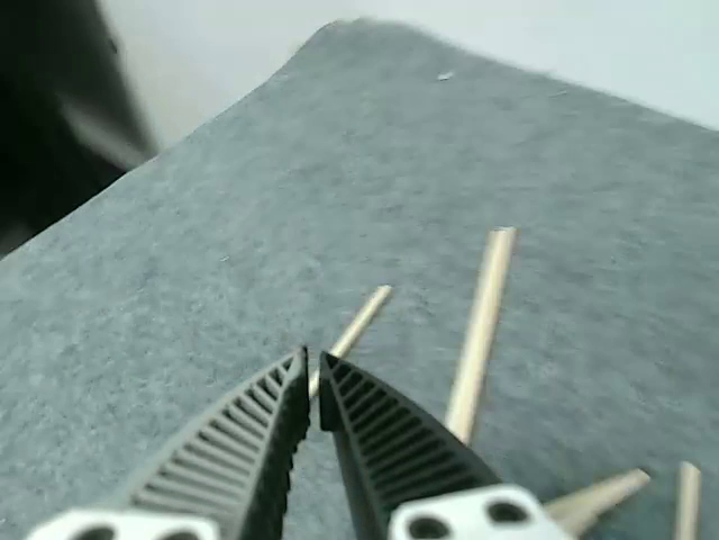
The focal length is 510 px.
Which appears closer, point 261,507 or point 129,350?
point 261,507

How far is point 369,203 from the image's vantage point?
383mm

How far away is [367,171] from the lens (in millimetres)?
402

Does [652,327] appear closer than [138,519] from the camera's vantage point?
No

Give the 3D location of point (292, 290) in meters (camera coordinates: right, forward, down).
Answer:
(-0.039, 0.341, 0.016)

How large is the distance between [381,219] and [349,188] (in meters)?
0.040

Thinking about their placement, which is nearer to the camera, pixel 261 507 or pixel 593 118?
pixel 261 507

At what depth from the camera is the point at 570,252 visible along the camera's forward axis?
34.9 cm

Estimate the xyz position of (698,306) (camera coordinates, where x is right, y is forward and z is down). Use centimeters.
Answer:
(21.8, 32.2, 2.5)

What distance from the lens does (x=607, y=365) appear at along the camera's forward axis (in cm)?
30.1

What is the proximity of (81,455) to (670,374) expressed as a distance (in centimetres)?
33.4

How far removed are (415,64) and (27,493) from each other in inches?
16.90

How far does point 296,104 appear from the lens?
1.475 ft

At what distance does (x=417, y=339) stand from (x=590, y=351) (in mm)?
102

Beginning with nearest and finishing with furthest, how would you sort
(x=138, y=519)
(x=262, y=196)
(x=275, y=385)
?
(x=138, y=519), (x=275, y=385), (x=262, y=196)

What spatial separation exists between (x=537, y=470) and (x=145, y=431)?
21.2 centimetres

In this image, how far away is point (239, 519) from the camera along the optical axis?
77mm

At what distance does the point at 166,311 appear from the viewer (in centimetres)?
33.6

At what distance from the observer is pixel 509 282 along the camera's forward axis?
0.336 meters

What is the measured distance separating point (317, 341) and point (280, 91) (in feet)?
0.826

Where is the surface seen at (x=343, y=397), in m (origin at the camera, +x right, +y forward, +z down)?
(-0.002, 0.110, 0.028)

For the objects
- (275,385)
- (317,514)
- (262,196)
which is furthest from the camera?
(262,196)

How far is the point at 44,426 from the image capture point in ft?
0.948
